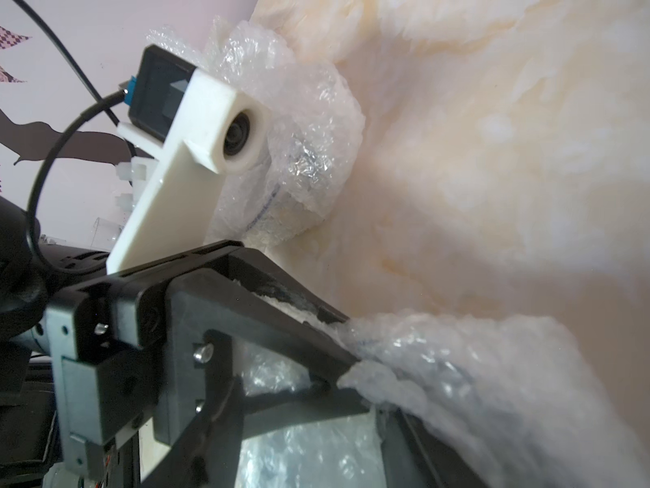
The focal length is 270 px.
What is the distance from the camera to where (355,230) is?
0.19 metres

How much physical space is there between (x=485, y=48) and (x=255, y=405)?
20.8cm

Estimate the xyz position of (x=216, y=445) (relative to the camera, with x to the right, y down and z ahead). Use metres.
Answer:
(-0.028, 0.049, 0.070)

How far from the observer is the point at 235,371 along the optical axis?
0.12 m

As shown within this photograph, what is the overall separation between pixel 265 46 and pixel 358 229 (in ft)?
0.41

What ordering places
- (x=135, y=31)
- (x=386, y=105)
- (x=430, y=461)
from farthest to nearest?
(x=135, y=31), (x=386, y=105), (x=430, y=461)

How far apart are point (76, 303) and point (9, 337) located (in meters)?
0.08

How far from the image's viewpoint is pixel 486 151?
0.469 ft

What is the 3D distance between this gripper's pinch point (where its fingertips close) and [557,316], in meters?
0.10

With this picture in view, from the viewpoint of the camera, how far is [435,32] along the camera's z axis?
18.5 cm

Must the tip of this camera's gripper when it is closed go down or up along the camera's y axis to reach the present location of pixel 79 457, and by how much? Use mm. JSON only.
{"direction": "down", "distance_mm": 23}

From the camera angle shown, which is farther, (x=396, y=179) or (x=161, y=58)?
(x=396, y=179)

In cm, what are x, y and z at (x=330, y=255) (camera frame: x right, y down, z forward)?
(0.3, 0.8, 19.7)

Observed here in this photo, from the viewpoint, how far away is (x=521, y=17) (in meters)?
0.15

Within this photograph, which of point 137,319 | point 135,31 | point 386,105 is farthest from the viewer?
point 135,31

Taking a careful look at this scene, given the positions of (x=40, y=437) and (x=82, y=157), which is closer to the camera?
(x=40, y=437)

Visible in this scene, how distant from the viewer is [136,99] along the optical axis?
0.11 metres

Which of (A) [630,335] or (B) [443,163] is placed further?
(B) [443,163]

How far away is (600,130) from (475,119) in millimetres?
51

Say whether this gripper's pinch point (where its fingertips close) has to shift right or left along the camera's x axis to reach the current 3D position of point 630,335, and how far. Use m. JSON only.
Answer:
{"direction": "right", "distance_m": 0.107}

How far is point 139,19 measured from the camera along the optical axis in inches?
16.63

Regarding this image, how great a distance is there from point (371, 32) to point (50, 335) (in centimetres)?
27.7

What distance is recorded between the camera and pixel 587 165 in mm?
116

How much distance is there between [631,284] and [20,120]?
0.69 meters

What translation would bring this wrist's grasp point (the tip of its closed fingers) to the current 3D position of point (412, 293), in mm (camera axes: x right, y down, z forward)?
(51, -24, 55)

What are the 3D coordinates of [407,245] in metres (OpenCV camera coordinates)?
(0.047, 0.000, 0.160)

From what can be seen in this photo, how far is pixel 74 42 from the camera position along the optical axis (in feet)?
1.30
